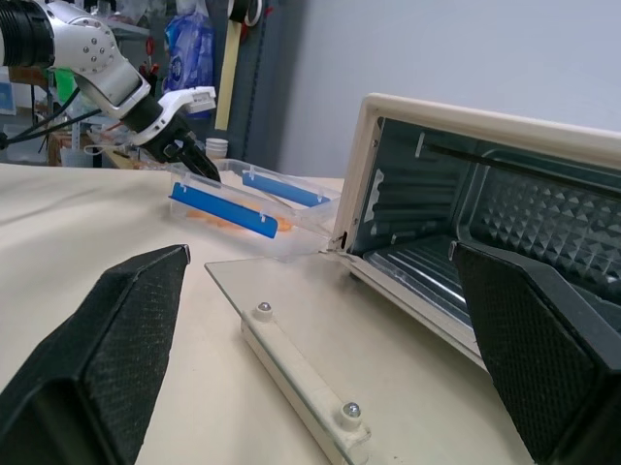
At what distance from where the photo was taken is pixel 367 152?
1.174 feet

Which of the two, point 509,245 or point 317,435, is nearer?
point 317,435

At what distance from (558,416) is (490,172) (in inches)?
18.02

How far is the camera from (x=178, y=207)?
0.452 m

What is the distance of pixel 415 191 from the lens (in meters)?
0.418

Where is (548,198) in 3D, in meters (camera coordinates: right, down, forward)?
(0.266, -0.037, 0.415)

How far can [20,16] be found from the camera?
0.330 metres

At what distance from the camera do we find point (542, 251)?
0.421 metres

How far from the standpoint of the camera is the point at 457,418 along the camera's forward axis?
0.817 ft

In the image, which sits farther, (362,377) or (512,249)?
(512,249)

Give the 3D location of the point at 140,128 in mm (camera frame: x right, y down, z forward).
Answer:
(-191, -120, 441)

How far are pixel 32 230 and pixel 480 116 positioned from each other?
429 millimetres

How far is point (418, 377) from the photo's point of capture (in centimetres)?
28.1

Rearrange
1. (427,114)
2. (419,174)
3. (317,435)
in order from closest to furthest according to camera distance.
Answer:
(317,435)
(427,114)
(419,174)

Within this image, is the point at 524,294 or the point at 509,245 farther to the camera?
the point at 509,245

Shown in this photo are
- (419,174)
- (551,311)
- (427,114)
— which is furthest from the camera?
(419,174)

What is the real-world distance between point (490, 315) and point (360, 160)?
293 millimetres

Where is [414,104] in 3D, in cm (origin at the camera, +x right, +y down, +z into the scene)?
(8.6, -10.1, 30.0)

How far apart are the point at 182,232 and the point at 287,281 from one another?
0.146m

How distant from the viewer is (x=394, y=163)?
379 millimetres

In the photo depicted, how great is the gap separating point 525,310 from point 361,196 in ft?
1.000

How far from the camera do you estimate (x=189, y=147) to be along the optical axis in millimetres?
467

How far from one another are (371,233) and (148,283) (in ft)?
1.088
